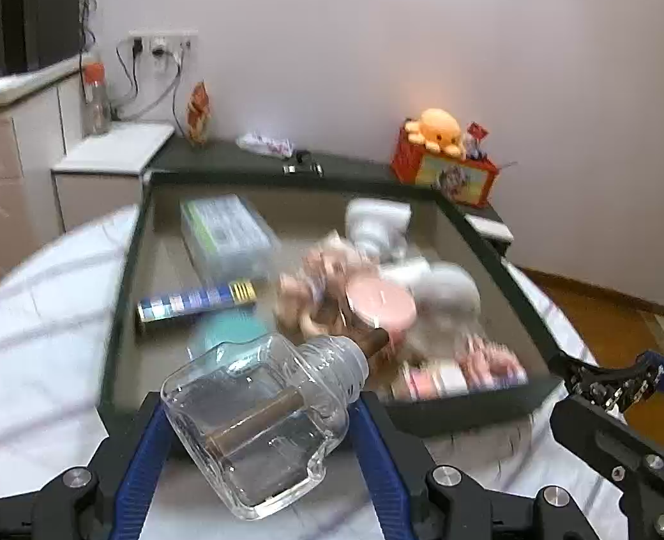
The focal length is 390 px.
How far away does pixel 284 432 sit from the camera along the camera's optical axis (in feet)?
0.340

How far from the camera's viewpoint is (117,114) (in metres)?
1.191

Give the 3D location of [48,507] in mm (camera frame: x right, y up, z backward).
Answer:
(-52, -45, -50)

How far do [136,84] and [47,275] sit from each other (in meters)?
1.196

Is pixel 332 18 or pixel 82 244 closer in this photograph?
pixel 82 244

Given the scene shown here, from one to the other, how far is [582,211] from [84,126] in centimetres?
210.4

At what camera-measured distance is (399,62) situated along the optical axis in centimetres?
121.0

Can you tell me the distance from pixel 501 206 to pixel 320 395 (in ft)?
5.478

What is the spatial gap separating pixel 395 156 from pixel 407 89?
25.3 centimetres

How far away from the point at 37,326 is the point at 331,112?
126.0cm

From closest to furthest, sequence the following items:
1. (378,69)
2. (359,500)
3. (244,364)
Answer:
(244,364)
(359,500)
(378,69)

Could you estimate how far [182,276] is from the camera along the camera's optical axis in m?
0.283

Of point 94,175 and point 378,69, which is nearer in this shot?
point 94,175

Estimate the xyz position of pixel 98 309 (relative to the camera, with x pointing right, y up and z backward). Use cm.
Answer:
(-16.0, -2.6, -23.6)

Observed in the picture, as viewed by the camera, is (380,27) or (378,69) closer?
(380,27)

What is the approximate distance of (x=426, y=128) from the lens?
1176mm

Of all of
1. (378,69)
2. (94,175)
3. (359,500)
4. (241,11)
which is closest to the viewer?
(359,500)

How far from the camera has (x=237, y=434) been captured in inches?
3.77

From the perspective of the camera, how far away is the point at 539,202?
156.9 centimetres

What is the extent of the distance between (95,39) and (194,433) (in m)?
1.469

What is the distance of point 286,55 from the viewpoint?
1166 millimetres

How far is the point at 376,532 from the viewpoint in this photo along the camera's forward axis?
16.9cm

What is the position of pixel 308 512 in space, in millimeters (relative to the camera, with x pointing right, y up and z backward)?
(-7, -121, -171)
